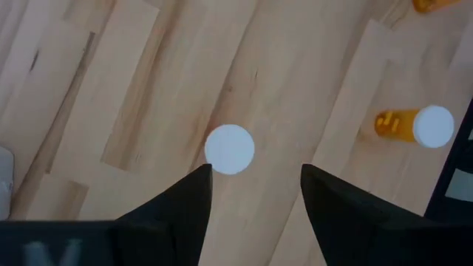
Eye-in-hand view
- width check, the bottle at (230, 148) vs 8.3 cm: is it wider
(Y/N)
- N.
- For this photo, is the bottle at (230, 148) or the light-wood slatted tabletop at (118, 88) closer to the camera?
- Of the two, the bottle at (230, 148) and the light-wood slatted tabletop at (118, 88), the one nearest the camera is the bottle.
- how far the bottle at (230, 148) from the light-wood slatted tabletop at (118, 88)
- A straight line from the bottle at (230, 148) to the light-wood slatted tabletop at (118, 88) would be 14.0 cm long.
